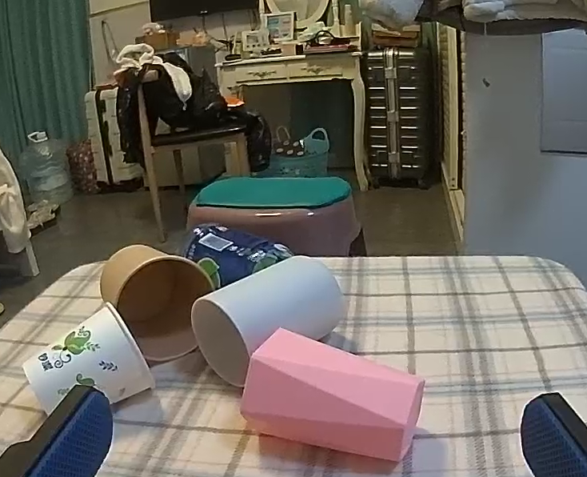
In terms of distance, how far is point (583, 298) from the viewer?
40.1cm

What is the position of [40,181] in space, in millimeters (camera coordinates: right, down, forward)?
(-1545, -352, 2715)

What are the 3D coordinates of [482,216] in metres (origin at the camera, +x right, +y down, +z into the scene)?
(0.517, -0.062, 1.283)

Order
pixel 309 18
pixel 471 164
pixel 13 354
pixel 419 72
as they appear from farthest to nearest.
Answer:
pixel 309 18 > pixel 419 72 > pixel 471 164 > pixel 13 354

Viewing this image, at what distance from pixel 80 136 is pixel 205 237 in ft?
10.73

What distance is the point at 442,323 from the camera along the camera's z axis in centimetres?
39.8

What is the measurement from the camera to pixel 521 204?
4.086ft

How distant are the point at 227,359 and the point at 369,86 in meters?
2.19

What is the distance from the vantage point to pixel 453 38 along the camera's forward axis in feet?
6.13

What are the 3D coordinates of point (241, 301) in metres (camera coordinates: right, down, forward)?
(-0.036, 0.043, 0.336)

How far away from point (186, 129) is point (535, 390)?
73.80 inches

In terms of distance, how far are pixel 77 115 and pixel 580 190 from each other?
127.17 inches

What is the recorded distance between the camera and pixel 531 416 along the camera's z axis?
0.317 feet

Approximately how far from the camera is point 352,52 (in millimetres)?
2292

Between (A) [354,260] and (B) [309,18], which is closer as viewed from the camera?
(A) [354,260]

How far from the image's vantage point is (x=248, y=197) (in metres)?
0.95

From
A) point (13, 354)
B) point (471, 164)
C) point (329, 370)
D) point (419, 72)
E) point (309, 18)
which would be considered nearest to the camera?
point (329, 370)

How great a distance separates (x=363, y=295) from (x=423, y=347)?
3.91 inches

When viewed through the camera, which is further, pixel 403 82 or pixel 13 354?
pixel 403 82

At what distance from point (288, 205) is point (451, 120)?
1470mm

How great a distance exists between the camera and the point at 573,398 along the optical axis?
28.5 centimetres

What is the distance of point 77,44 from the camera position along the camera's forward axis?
10.061 feet
